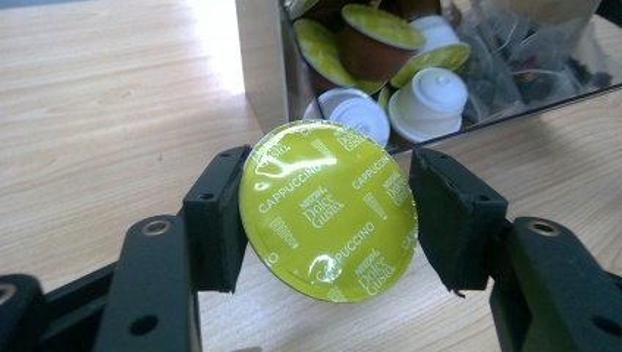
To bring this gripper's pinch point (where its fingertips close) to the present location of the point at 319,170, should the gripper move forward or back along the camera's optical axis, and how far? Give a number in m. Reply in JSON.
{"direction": "back", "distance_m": 0.027}

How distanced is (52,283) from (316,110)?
7.20 inches

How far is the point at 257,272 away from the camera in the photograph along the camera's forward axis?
7.78 inches

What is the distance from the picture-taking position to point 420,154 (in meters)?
0.10

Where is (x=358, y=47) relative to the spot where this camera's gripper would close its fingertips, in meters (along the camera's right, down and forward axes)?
(0.022, -0.069, 0.074)

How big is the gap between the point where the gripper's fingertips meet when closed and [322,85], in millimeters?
96

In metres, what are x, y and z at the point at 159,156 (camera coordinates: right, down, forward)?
(-0.118, -0.016, 0.247)

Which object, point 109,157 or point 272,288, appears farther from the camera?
point 109,157

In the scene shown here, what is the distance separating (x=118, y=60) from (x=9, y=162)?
13.7 cm

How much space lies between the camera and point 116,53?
1.065 ft

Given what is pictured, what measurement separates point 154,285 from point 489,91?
24.2cm

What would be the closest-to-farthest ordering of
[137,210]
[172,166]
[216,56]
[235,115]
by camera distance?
[137,210] → [172,166] → [235,115] → [216,56]

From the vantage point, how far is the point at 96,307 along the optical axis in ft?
0.21

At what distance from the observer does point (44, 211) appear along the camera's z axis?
0.21m

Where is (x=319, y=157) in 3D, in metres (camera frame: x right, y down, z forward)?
(0.002, -0.005, 0.082)

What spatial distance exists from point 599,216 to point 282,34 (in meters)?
0.27

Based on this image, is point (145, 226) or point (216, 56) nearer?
point (145, 226)

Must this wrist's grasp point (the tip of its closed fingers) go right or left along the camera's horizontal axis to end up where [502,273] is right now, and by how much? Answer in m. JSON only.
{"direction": "right", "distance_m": 0.038}

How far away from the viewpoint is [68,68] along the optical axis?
0.999 feet

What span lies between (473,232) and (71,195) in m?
0.25

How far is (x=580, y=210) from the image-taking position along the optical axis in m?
0.24

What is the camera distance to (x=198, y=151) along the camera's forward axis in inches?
9.95

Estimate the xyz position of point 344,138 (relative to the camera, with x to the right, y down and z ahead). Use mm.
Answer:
(9, -10, 86)

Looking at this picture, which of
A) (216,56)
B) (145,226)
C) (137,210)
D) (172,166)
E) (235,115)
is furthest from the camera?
(216,56)

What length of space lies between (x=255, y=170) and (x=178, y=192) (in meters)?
0.17

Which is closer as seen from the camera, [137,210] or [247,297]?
[247,297]

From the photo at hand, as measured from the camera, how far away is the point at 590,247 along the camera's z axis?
225 mm
